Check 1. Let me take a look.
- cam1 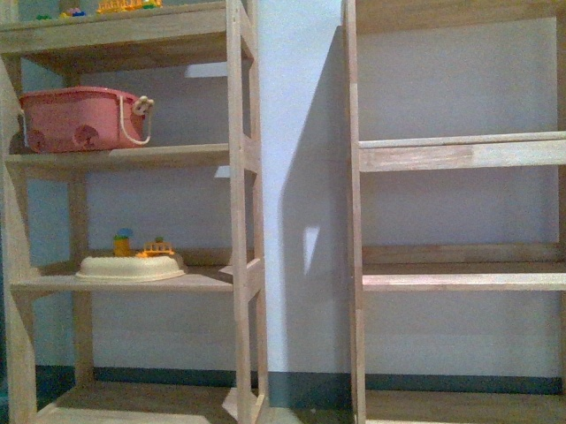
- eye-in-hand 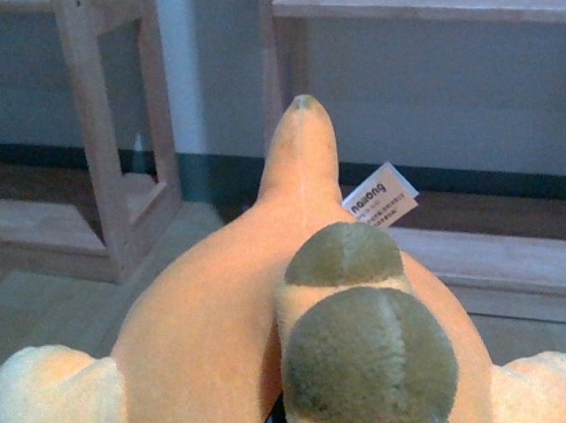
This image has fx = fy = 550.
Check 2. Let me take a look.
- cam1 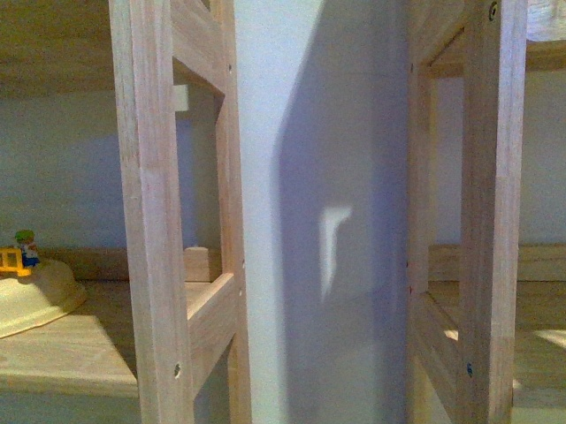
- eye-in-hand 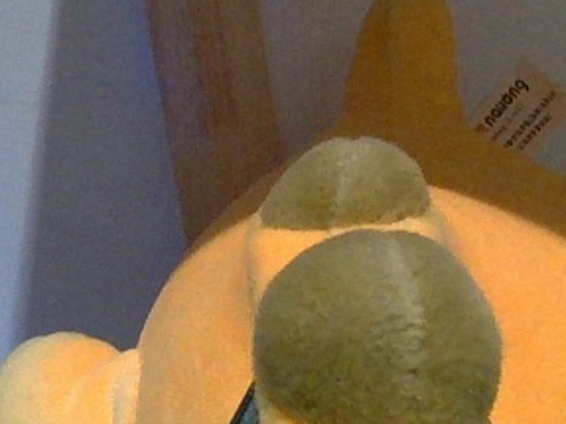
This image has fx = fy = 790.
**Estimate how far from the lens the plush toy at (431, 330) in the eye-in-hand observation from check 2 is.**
about 7cm

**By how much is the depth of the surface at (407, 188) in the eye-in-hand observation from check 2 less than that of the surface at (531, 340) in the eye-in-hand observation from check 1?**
73cm

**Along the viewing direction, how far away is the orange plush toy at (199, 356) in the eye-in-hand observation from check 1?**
about 13cm

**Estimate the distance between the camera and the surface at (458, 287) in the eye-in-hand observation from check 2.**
about 7cm

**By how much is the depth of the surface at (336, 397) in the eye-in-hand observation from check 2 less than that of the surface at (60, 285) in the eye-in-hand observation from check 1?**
90cm

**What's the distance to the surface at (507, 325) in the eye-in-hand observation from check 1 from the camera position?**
about 84cm

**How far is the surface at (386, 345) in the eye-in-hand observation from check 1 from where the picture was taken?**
about 6cm

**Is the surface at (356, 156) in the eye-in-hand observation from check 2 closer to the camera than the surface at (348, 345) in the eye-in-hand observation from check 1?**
no

